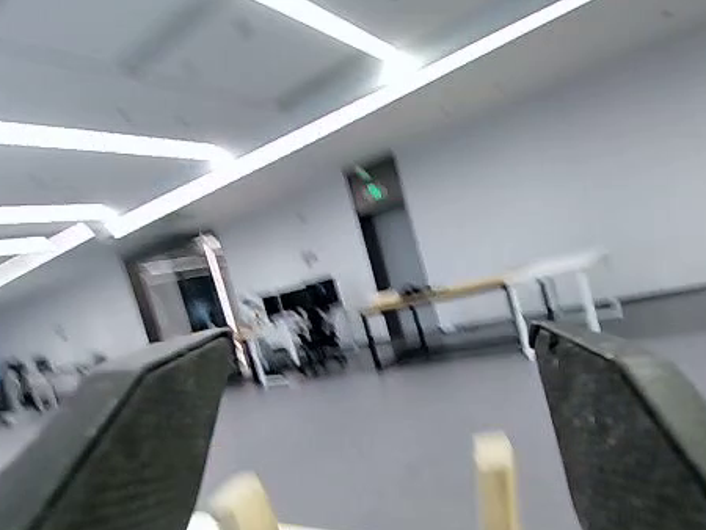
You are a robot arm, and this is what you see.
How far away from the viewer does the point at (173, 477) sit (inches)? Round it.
3 inches

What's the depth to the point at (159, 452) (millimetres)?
73 millimetres

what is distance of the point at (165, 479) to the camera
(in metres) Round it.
0.07 metres

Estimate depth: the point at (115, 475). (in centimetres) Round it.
6 centimetres

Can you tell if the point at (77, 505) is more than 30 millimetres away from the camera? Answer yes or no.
yes

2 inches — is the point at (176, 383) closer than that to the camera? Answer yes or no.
no

